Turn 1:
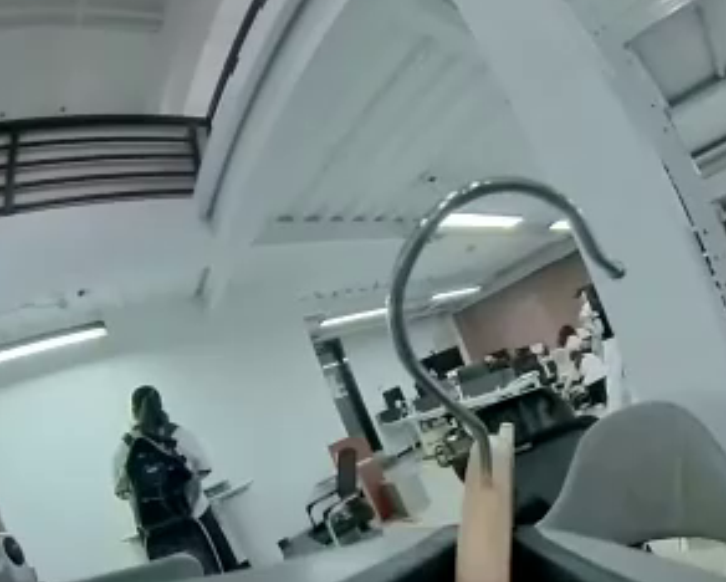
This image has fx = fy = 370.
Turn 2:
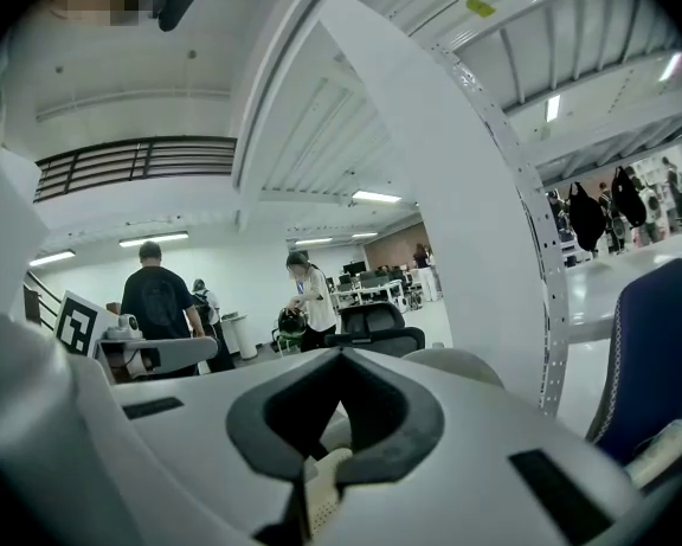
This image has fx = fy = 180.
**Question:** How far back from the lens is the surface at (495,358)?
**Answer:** 1.0 ft

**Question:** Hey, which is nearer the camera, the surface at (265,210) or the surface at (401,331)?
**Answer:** The surface at (401,331)

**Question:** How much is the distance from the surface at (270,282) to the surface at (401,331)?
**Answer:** 11.0 ft

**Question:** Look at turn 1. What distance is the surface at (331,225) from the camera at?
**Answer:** 11.6 ft

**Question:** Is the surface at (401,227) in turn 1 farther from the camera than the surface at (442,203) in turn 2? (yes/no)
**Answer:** Yes

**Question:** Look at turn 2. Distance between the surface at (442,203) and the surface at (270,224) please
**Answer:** 13.1 ft

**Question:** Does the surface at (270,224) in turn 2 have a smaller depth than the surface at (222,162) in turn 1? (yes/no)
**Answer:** No

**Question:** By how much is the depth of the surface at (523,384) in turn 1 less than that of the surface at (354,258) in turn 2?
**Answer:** 4.6 ft

